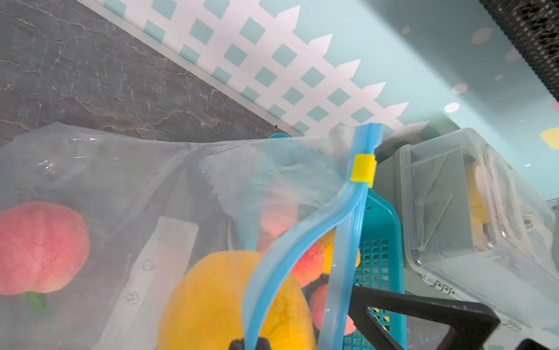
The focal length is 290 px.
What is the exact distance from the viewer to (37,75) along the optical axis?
12.37 inches

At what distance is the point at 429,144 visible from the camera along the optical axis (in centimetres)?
53.3

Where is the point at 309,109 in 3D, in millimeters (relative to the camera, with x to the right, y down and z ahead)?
(52, -112, 560)

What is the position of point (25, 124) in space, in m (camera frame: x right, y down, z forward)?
(-0.274, -0.051, 0.290)

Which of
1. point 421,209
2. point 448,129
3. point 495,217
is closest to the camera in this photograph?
point 495,217

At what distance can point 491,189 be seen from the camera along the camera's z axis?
1.514ft

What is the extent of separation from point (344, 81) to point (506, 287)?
0.400 m

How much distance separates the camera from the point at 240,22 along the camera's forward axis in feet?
1.417

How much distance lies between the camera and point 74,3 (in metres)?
0.372

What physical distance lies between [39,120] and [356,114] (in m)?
0.482

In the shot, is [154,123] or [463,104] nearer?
[154,123]

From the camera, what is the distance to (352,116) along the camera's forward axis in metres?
0.567

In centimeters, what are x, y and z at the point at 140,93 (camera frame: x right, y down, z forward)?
(-19.1, -10.4, 38.9)

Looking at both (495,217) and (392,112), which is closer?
(495,217)

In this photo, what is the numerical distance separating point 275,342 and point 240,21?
417mm

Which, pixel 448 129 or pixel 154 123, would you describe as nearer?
pixel 154 123

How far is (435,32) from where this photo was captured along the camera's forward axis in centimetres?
43.2

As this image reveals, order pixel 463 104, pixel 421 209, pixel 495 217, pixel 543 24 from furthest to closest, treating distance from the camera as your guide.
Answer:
pixel 463 104, pixel 421 209, pixel 495 217, pixel 543 24

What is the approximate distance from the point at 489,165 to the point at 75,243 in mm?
567

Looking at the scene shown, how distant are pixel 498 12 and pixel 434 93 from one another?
30.9 cm

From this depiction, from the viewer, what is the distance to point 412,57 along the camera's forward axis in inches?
18.30

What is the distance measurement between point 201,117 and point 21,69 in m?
0.219

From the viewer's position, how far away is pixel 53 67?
1.079 ft
